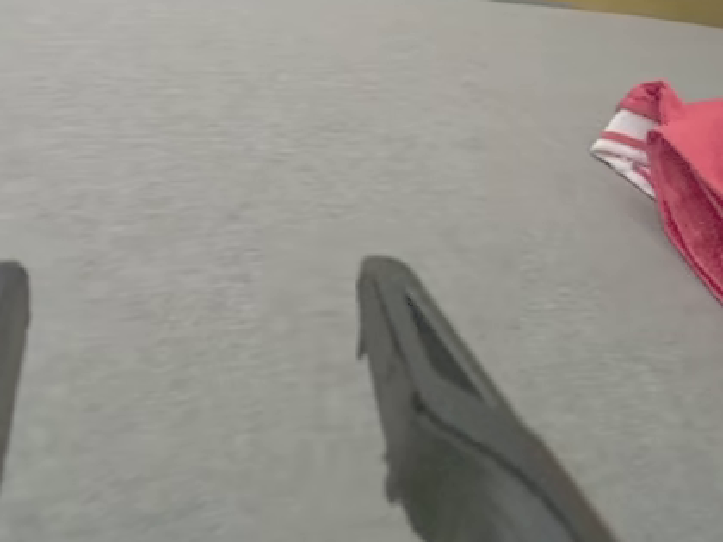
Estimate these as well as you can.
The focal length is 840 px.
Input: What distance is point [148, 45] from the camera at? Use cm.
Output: Roughly 30.9 cm
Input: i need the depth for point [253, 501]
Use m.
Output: Roughly 0.174 m
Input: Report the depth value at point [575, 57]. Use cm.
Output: Roughly 44.1 cm
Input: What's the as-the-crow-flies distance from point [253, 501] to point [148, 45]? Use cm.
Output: Roughly 19.8 cm
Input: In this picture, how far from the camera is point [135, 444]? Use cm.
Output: Roughly 17.2 cm
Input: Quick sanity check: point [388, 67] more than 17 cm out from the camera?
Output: Yes
